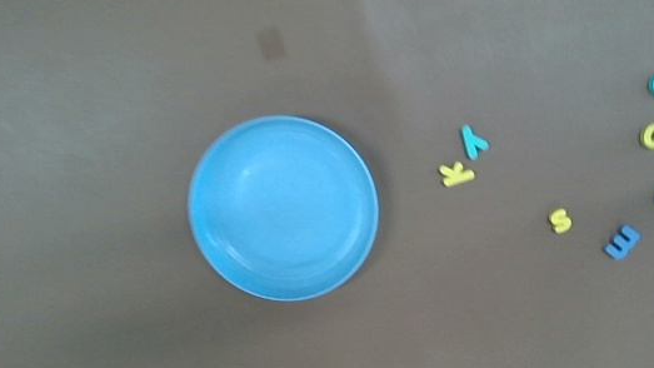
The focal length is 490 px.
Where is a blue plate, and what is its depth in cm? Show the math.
Pixel: (281, 194)
Edges: (189, 208), (378, 208)
Size in pixels = 378 - 189 = 189 px
Actual size: about 19.8 cm
Distance from the camera = focal length * actual size / size in pixels = 490 * 19.8 / 189 = 51.3 cm
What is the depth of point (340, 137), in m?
0.496
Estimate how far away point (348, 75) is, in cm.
50.6
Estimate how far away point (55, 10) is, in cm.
48.9
